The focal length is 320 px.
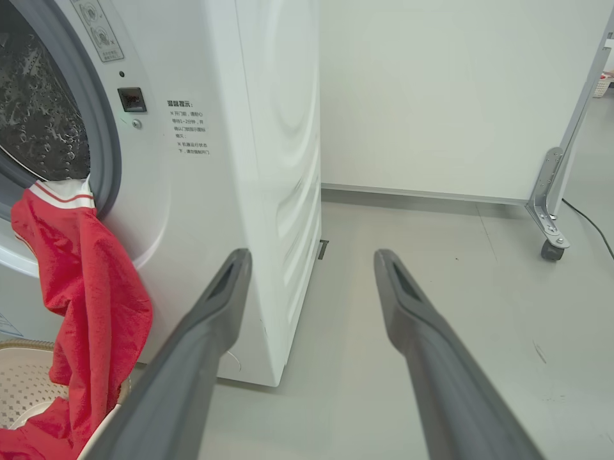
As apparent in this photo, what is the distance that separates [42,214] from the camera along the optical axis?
0.370m

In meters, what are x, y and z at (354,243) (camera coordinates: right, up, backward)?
(0.124, -0.038, -0.855)

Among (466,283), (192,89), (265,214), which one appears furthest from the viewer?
(466,283)

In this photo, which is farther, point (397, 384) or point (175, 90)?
point (397, 384)

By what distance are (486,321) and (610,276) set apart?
359 mm

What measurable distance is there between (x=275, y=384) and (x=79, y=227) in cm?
35.9

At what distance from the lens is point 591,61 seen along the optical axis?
672 millimetres

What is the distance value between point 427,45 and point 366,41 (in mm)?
135

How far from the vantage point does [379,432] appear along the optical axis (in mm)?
449

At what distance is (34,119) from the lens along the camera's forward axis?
53.6cm

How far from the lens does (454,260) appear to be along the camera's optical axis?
30.55 inches

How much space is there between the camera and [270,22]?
0.339m

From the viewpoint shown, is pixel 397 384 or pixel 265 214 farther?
pixel 397 384

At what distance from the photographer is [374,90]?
2.611 ft

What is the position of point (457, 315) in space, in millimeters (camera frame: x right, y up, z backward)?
(304, -174, -634)

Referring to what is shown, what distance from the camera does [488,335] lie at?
589 mm

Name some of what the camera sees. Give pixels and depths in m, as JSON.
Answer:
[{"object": "caster wheel", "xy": [550, 250], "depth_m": 0.743}, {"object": "machine", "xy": [249, 128], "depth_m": 0.304}]

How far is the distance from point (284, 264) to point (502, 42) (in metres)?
0.670
